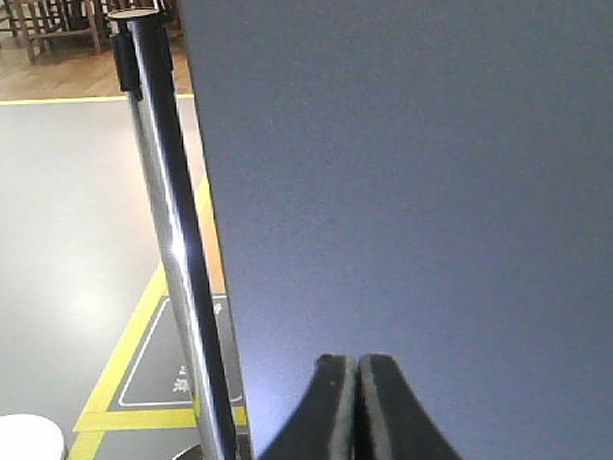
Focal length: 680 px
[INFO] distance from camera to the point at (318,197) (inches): 19.8
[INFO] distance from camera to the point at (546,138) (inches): 18.5
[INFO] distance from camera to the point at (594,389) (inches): 22.4
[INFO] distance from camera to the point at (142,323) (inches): 71.4
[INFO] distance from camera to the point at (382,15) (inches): 17.3
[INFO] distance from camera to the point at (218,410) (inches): 43.3
